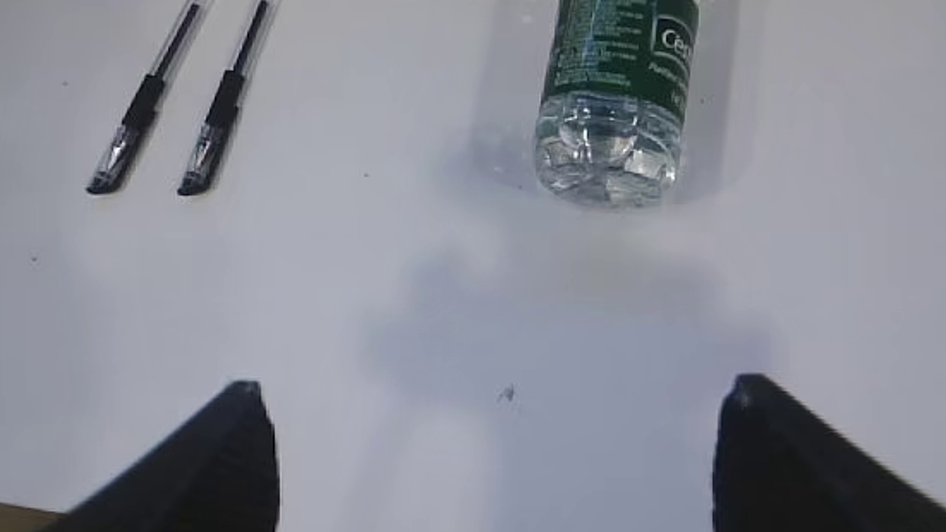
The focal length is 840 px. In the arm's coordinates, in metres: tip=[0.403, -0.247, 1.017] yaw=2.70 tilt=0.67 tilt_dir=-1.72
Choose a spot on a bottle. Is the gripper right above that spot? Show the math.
Bottle: at (610, 120)
Going straight down, the gripper lands at: (608, 404)
Error right in the image: about 0.009 m
Error up in the image: about 0.108 m
Image right, in the arm's axes = (cos(yaw), sin(yaw)) = (cos(2.70), sin(2.70)) = (-0.904, 0.427)
Image up, in the arm's axes = (-sin(yaw), cos(yaw)) = (-0.427, -0.904)
Move = error right * image right + error up * image up = 0.009 * (-0.904, 0.427) + 0.108 * (-0.427, -0.904) = (-0.054, -0.094) m
Target = tip + move = (0.403, -0.247) + (-0.054, -0.094) = (0.349, -0.341) m
Distance to move = sqrt((-0.054)^2 + (-0.094)^2) = 0.108 m
Lined up (within 0.02 m)? 0.108 >= 0.02, so no
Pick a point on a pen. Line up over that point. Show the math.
Pen: at (213, 138)
Going straight down, the gripper lands at: (608, 404)
Error right in the image: about -0.193 m
Error up in the image: about 0.134 m
Image right, in the arm's axes = (cos(yaw), sin(yaw)) = (cos(2.70), sin(2.70)) = (-0.904, 0.427)
Image up, in the arm's axes = (-sin(yaw), cos(yaw)) = (-0.427, -0.904)
Move = error right * image right + error up * image up = -0.193 * (-0.904, 0.427) + 0.134 * (-0.427, -0.904) = (0.117, -0.204) m
Target = tip + move = (0.403, -0.247) + (0.117, -0.204) = (0.520, -0.451) m
Distance to move = sqrt(0.117^2 + (-0.204)^2) = 0.235 m
Lined up to begin with (within 0.02 m)? 0.235 >= 0.02, so no
